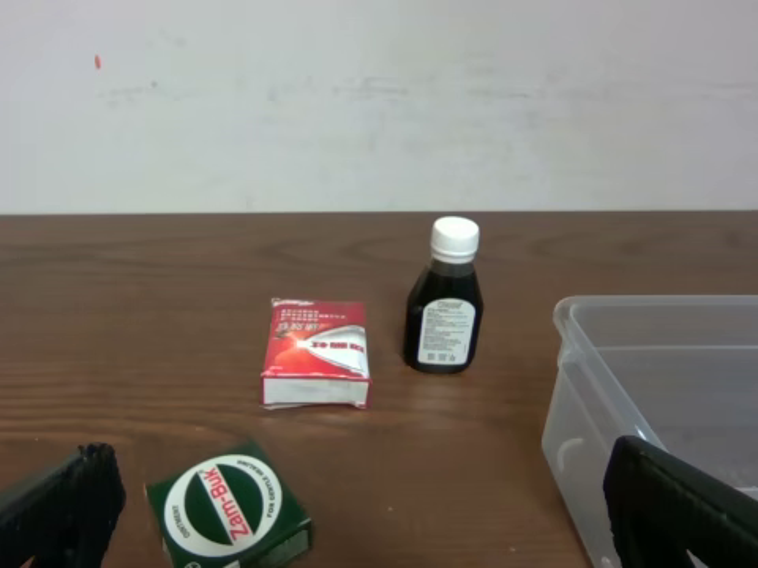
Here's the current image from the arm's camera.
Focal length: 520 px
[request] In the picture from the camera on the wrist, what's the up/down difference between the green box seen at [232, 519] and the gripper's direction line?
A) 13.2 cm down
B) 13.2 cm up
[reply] A
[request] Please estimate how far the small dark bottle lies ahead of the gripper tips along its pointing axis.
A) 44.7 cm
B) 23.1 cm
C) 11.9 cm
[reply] B
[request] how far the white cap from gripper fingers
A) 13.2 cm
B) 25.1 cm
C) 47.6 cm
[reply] B
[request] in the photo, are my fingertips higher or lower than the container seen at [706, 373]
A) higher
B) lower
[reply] B
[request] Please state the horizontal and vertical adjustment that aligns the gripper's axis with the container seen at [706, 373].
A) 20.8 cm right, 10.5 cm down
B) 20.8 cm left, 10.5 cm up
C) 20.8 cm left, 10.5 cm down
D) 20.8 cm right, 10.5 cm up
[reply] A
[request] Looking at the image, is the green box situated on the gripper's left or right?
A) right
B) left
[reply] B
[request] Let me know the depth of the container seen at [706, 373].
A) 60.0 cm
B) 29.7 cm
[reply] B
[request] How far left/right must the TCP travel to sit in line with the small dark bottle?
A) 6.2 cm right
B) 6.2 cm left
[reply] A
